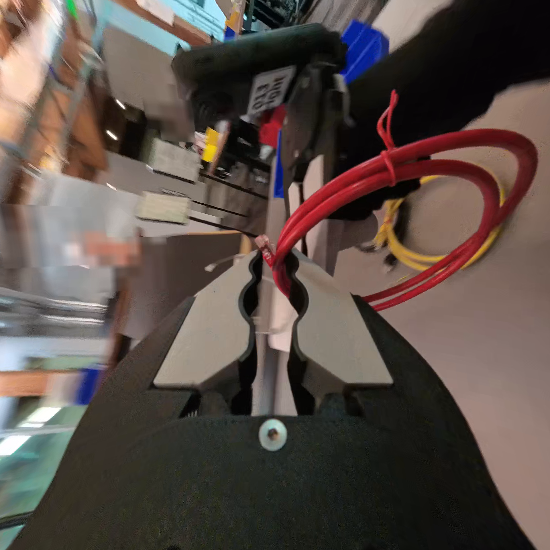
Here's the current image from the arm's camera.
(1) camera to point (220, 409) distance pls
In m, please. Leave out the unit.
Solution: 0.06
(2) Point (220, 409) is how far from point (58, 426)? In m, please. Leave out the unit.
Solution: 4.54
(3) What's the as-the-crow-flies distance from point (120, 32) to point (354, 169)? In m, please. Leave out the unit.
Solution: 7.43
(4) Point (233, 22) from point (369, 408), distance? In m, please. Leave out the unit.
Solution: 4.07
